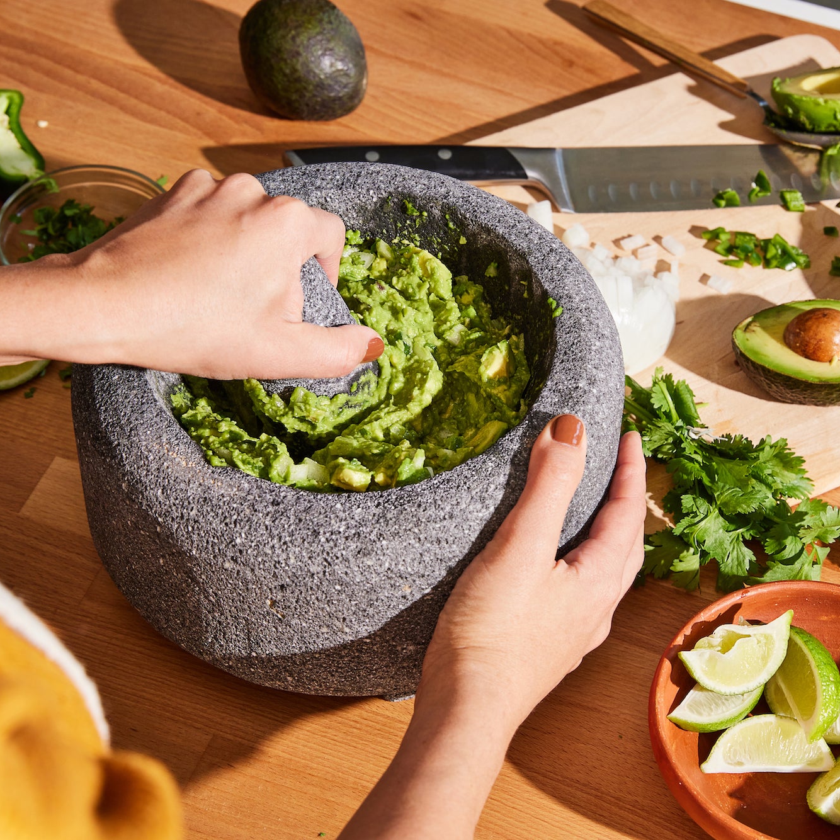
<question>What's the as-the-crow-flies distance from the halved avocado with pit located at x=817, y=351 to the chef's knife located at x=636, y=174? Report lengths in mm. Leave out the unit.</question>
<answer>153</answer>
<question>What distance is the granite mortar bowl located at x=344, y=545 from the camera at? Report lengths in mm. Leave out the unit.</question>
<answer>444</answer>
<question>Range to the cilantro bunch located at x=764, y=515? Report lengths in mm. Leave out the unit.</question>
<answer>559</answer>
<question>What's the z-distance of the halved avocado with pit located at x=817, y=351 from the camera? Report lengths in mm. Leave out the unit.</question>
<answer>599</answer>
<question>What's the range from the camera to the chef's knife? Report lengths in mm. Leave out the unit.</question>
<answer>685</answer>
